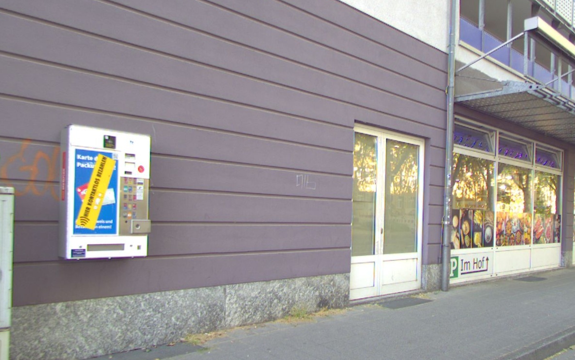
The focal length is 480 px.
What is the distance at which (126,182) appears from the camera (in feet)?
13.6

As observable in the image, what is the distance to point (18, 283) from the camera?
377 cm

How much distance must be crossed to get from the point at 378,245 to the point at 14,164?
16.0 feet

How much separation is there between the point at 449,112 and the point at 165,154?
17.5ft

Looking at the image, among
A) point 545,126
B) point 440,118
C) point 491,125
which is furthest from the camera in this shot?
point 545,126

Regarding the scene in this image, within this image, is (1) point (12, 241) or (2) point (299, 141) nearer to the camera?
(1) point (12, 241)

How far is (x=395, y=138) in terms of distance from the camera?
24.4ft

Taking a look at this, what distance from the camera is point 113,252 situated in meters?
4.03

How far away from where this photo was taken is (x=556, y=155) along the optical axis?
500 inches

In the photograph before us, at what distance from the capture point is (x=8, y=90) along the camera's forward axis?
381 centimetres

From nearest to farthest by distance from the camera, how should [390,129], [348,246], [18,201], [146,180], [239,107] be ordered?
1. [18,201]
2. [146,180]
3. [239,107]
4. [348,246]
5. [390,129]

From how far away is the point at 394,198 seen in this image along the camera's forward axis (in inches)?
294

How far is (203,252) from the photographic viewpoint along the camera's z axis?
16.2 feet

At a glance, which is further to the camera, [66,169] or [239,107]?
[239,107]

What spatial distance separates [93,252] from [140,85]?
5.03ft

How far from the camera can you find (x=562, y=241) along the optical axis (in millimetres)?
12244

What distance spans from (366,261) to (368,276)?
0.22 meters

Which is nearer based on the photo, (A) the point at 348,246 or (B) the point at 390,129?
(A) the point at 348,246

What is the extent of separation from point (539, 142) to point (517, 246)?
9.97 ft

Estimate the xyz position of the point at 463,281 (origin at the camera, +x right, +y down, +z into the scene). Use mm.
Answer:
(3156, 1757, 8500)

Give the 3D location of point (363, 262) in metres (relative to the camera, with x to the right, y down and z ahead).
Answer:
(1.10, 1.14, 6.83)

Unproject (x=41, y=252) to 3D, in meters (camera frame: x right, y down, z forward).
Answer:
(-1.97, 0.56, 3.89)

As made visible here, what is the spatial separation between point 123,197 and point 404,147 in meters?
4.90
